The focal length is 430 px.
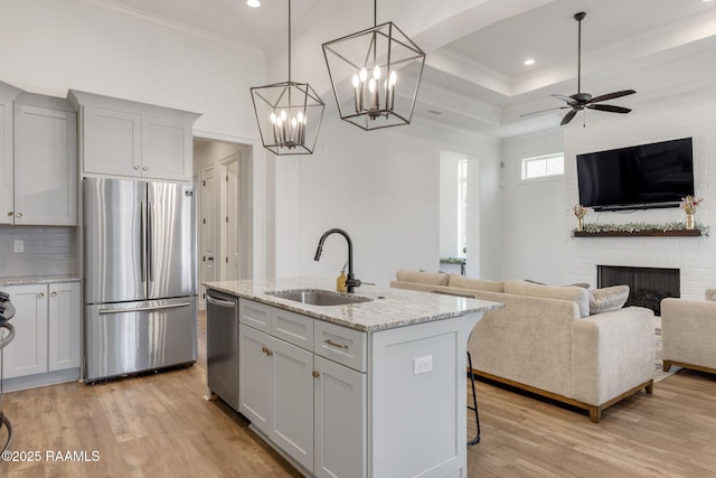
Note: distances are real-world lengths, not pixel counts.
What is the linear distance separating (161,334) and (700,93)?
6.96 meters

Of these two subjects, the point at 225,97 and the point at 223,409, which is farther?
the point at 225,97

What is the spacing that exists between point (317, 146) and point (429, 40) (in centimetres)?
255

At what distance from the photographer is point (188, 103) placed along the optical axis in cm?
477

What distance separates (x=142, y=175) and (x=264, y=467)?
9.67ft

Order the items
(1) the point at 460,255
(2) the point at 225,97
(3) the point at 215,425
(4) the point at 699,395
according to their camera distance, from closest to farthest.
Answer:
(3) the point at 215,425 → (4) the point at 699,395 → (2) the point at 225,97 → (1) the point at 460,255

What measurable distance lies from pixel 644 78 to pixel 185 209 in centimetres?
609

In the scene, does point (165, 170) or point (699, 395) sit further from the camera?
point (165, 170)

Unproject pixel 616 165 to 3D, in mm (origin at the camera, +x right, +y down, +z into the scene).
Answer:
(3776, -1077, 6270)

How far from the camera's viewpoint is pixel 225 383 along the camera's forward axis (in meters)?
3.05

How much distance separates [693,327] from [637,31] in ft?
11.3

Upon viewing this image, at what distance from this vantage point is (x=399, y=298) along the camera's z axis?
2.52m

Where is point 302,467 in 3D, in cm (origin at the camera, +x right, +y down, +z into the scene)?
(-29, 119, 223)

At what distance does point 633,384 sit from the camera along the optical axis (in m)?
3.24

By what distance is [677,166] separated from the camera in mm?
5672

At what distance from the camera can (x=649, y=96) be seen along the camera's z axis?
591cm

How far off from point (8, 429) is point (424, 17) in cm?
406

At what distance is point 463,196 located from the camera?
980 centimetres

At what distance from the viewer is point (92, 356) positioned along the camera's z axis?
3697 millimetres

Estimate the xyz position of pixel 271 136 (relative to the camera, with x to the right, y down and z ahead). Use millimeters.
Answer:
(-1055, -1253, 5234)

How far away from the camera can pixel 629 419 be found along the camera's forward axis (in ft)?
9.77

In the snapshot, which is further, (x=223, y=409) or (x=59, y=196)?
(x=59, y=196)

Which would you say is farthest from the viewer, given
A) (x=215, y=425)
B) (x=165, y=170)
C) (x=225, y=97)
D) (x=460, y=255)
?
(x=460, y=255)
